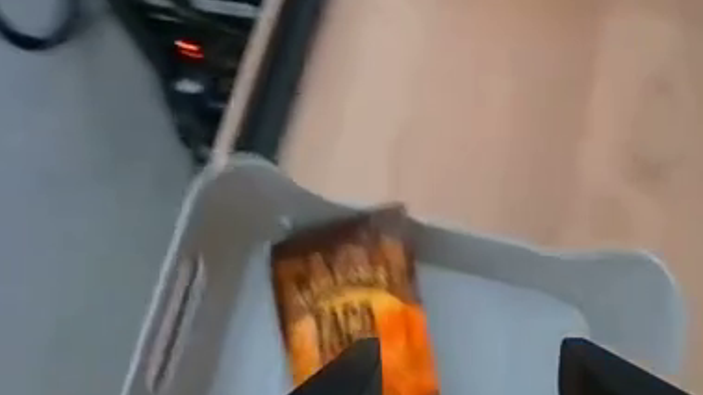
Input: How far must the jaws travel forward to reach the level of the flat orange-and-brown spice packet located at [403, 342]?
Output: Approximately 132 mm.
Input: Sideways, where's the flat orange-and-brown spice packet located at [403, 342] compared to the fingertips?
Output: Approximately 16 mm to the left.
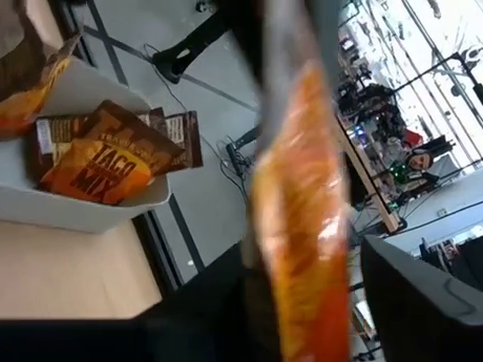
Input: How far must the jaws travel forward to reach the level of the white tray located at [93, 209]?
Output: Approximately 169 mm.
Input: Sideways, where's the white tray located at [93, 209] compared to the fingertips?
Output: Approximately 164 mm to the left.
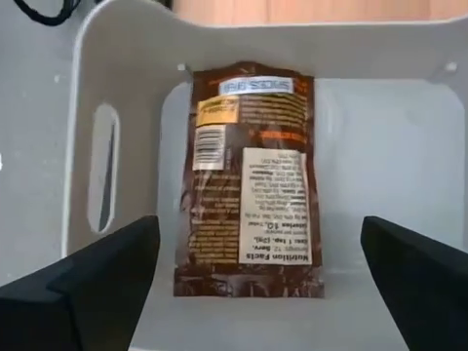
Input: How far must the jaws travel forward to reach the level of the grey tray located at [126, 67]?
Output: Approximately 62 mm.
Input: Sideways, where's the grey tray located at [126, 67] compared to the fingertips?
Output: Approximately 61 mm to the left.
